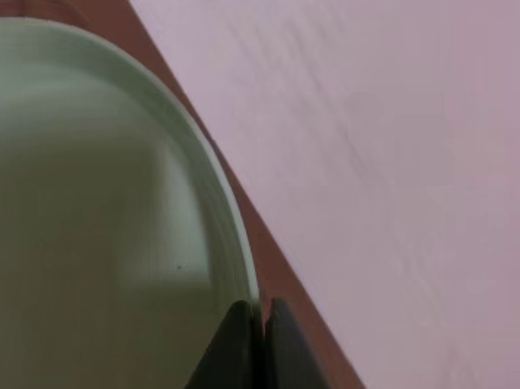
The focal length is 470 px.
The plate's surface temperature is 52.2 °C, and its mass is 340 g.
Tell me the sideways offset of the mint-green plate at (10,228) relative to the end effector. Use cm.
8 centimetres left
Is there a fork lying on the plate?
No, there is no fork on the plate.
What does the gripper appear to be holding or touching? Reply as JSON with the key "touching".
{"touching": "rim of the plate"}
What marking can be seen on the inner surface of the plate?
There is a small dark speck on the plate's inner surface.
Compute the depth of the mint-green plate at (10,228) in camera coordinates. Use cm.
about 15 centimetres
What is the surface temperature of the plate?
The plate's surface temperature is 52.2 °C.
